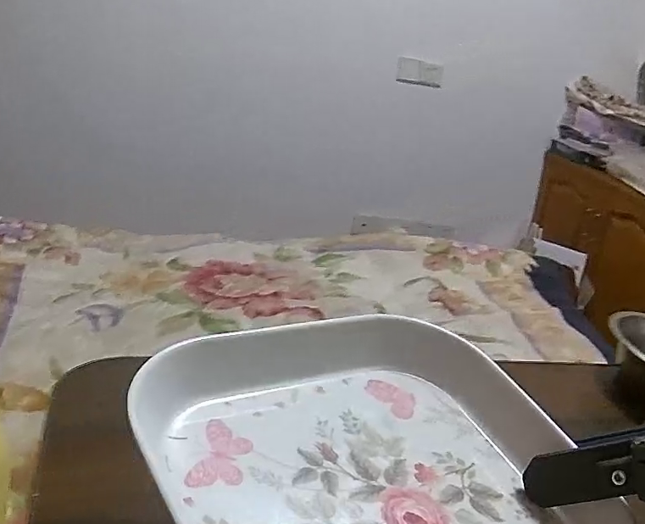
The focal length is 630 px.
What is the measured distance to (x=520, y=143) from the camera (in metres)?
2.44

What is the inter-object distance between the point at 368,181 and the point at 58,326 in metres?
1.58

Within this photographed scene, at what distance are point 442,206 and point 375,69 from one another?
60.0cm

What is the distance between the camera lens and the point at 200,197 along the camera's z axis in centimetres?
221.4

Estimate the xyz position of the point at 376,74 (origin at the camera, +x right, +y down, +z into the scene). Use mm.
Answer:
(209, -685, 2222)

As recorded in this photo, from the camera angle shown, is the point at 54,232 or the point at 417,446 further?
the point at 54,232

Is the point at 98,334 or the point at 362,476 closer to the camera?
the point at 362,476

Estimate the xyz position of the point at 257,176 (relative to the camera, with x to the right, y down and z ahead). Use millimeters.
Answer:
(-225, -307, 2243)

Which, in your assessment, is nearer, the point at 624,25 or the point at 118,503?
the point at 118,503

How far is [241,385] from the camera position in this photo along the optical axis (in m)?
0.22

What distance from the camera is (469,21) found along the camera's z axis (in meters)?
2.22

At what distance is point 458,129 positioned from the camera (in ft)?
7.77

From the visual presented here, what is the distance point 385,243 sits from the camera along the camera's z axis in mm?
1579

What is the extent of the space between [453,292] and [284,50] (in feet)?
3.75

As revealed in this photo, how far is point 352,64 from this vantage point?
2184 mm

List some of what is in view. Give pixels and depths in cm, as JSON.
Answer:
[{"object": "large floral plate", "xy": [351, 486], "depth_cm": 19.6}]

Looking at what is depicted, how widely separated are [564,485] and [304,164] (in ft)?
6.97

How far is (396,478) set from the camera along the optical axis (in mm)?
204
